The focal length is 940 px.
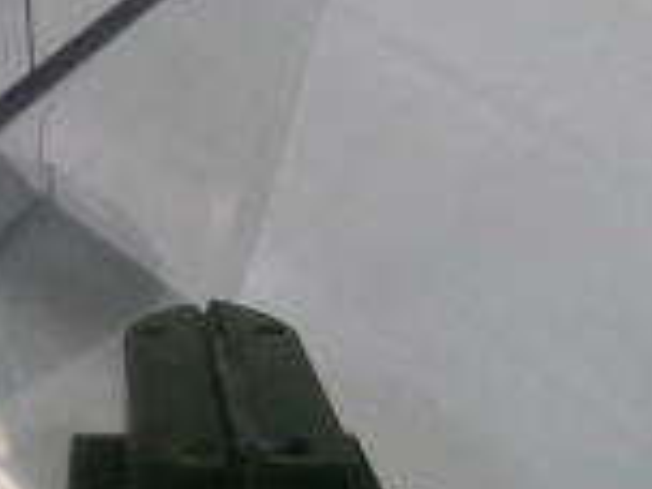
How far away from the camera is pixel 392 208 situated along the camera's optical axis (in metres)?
0.17

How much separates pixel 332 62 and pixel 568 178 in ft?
0.16

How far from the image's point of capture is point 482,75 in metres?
0.19

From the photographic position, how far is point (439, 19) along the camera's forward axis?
201mm

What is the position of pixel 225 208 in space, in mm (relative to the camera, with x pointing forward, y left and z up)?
(160, 18, 6)

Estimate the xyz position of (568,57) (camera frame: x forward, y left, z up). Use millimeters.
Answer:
(201, -45, 36)

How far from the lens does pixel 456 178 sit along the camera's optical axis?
0.18 metres

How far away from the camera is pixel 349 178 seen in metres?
0.17

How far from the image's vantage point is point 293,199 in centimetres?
16.6

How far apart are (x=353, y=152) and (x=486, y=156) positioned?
0.079 feet

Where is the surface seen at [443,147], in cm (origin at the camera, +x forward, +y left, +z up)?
(18.0, -2.0, 1.7)

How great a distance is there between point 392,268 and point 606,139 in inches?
2.11

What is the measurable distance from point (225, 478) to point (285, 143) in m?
0.10

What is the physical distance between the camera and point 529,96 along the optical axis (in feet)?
0.63

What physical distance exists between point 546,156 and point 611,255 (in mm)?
23

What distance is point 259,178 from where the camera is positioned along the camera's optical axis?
167mm

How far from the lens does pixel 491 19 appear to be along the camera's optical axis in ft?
0.67

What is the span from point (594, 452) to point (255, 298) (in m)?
0.06
